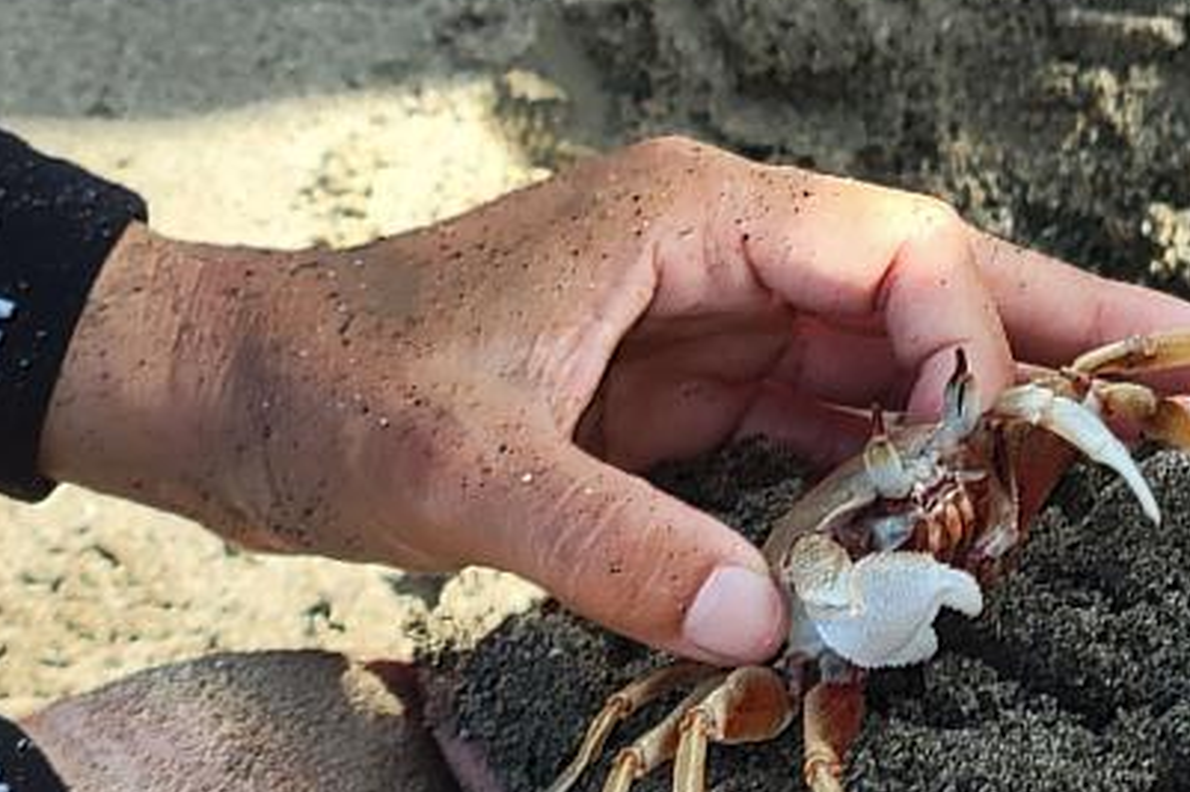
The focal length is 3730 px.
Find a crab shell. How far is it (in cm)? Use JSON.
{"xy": [930, 517], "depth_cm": 51.5}
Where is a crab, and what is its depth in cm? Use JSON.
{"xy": [888, 603], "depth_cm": 49.8}
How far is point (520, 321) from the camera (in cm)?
50.4
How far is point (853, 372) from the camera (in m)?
0.56
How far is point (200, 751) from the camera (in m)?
0.50
